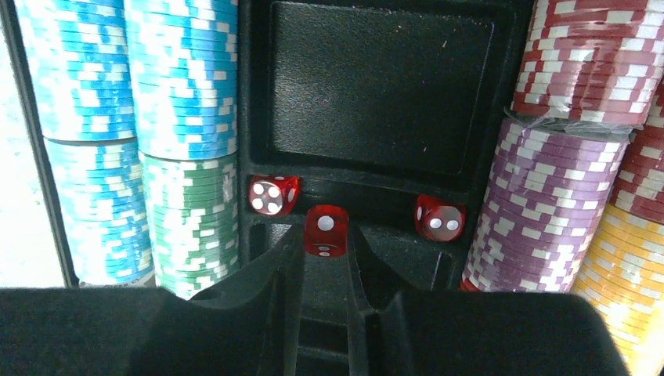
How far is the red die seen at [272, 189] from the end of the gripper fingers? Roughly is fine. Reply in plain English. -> That's about 29 millimeters.
